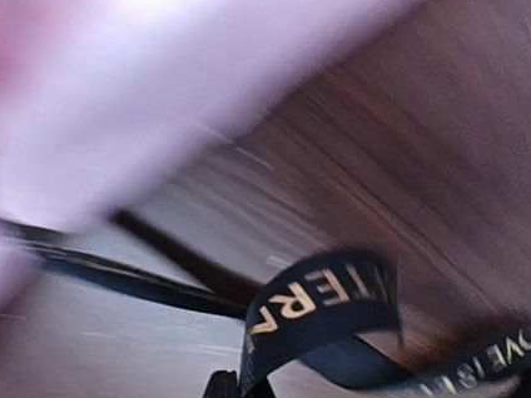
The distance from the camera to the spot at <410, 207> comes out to 19.0cm.
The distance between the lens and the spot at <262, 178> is 19.6cm.
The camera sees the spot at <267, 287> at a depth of 19.7cm.
